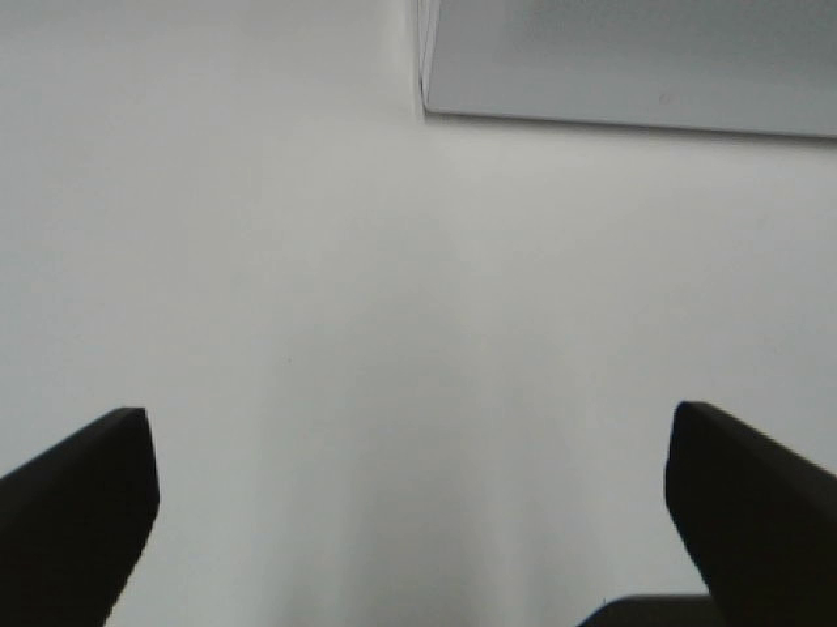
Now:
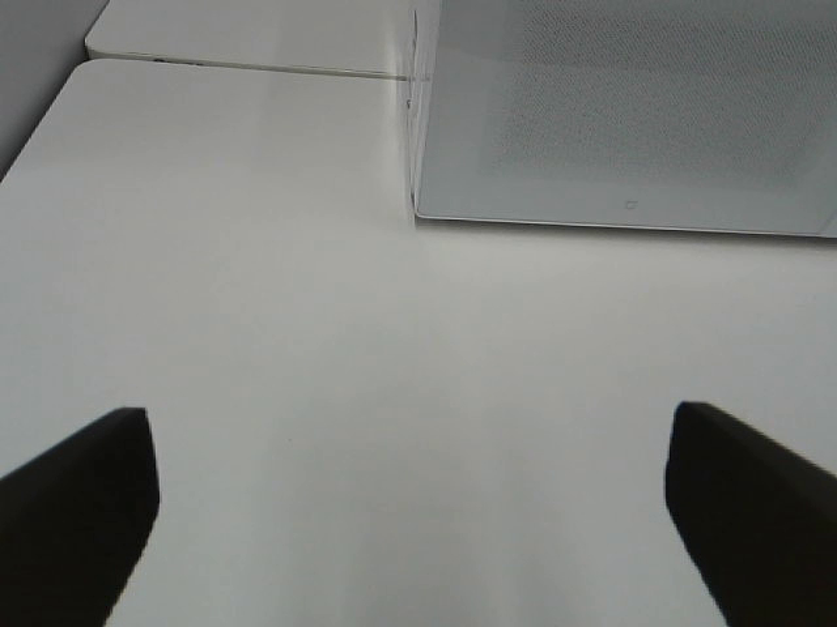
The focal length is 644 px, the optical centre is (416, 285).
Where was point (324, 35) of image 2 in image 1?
out of view
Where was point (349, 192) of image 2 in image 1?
[351, 79]
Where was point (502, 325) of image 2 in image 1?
[515, 233]
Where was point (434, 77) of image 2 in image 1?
out of view
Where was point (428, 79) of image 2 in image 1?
out of view
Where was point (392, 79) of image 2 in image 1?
out of view
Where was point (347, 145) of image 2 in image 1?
[348, 23]
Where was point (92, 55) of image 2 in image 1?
out of view
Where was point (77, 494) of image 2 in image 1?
on the gripper
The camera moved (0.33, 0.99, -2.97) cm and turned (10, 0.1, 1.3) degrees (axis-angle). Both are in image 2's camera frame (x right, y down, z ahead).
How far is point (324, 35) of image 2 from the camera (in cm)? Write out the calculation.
In image 1: out of view, so can't triangulate
Depth by eye ≈ 71.0 cm
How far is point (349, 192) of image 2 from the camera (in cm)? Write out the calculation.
In image 1: (351, 79)
Lens distortion: small
Corrected for the turn = (351, 79) rotated by (-10, -0.1, -1.3) degrees = (349, 199)
Shift in y = 199 - 192 = 7 px, too small to triangulate
Depth by eye ≈ 53.8 cm
